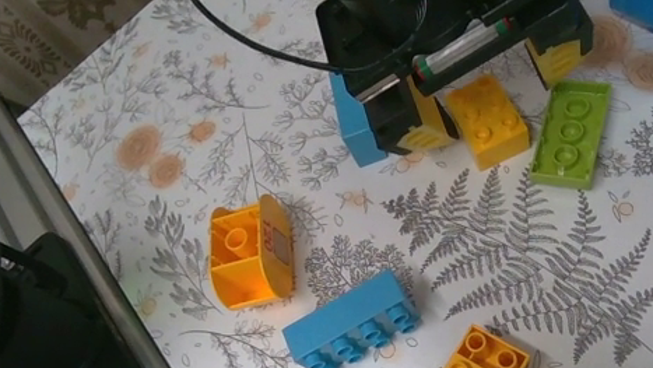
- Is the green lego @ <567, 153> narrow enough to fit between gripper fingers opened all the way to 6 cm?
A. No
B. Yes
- B
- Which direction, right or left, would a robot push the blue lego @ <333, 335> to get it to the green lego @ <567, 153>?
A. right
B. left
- A
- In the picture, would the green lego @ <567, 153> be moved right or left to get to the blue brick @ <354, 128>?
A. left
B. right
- A
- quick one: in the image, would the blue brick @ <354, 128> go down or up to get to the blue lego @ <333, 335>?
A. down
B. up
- A
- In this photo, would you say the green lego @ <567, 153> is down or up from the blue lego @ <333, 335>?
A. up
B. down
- A
